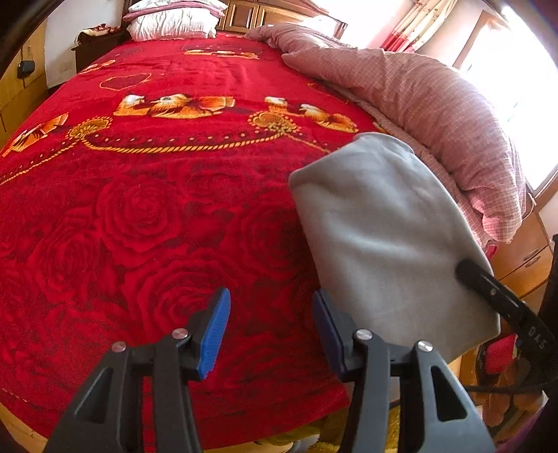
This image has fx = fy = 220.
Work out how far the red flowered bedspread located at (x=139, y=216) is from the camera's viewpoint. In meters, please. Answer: Close to 0.159 meters.
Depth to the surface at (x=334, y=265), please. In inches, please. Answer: Approximately 5.4 inches.
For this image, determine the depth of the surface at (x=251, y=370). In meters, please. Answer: That's 0.129 meters.
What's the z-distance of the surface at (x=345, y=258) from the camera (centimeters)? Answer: The depth is 13.6 centimeters.
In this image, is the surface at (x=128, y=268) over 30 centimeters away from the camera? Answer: No
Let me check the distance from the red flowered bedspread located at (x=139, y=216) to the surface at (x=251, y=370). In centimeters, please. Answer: Close to 15.2 centimeters.
